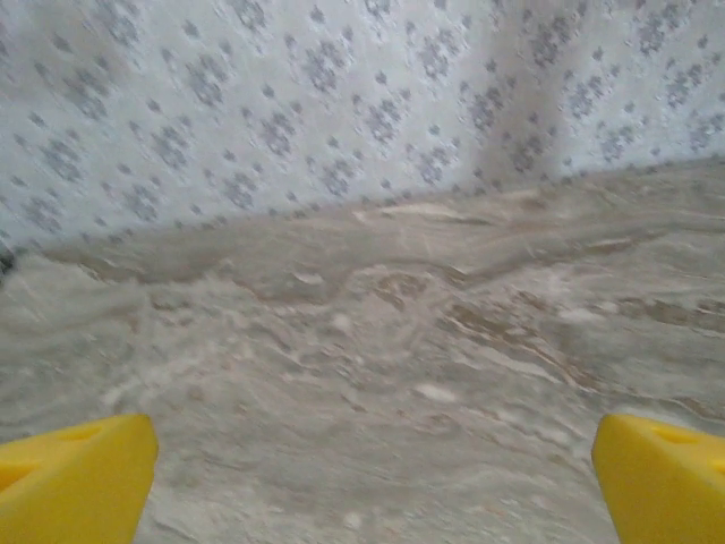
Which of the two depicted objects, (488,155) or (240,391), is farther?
(488,155)

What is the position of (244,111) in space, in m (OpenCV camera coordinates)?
(-0.130, -0.169, 0.465)

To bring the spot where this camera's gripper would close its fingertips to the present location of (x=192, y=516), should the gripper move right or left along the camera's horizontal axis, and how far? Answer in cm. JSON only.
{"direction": "left", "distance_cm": 12.4}

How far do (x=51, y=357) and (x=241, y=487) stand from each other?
0.24m

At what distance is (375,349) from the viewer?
0.40 meters

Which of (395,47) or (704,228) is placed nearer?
(395,47)

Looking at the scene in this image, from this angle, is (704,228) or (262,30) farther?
(704,228)

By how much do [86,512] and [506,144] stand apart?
0.54 meters

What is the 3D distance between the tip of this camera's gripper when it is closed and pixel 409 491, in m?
0.25

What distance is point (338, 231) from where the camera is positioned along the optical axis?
0.51 metres

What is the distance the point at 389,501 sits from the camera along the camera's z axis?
305 millimetres

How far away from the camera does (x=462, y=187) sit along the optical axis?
0.56 metres

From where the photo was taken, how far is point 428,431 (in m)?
0.34

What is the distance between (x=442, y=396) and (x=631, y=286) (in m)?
0.22

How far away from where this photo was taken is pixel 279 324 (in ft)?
1.39

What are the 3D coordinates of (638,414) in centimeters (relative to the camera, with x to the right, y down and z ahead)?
(20.7, 10.8, 33.7)

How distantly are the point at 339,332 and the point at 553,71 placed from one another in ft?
1.18

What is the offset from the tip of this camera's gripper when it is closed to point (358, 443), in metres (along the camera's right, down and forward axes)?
(-0.008, 0.094, 0.243)

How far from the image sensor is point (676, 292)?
41.8 centimetres

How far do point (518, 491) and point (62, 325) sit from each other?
1.446 ft

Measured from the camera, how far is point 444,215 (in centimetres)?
52.2

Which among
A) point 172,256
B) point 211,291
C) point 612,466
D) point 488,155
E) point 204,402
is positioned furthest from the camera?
point 488,155

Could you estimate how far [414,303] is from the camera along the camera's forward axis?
1.415 feet

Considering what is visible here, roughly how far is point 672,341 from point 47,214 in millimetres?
667

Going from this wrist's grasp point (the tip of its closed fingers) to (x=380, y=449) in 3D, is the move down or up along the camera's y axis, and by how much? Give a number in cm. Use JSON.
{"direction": "down", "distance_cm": 9.7}

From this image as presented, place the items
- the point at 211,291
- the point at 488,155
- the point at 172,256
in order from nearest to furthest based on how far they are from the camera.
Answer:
the point at 211,291, the point at 172,256, the point at 488,155

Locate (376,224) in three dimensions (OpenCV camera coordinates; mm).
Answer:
(10, -55, 518)
